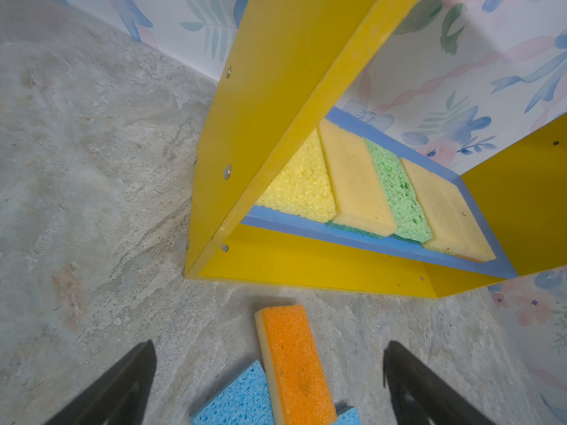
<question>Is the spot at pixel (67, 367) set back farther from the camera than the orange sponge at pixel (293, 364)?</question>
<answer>No</answer>
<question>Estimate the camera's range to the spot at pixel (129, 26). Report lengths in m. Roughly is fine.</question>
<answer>It's about 0.41 meters away.</answer>
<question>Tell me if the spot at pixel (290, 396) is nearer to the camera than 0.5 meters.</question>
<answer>Yes</answer>
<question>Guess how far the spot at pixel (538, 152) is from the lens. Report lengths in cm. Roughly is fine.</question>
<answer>About 43 centimeters from the camera.</answer>
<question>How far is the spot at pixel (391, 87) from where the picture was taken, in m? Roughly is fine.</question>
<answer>Looks like 0.55 meters.</answer>
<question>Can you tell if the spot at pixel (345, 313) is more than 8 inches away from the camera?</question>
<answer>Yes</answer>
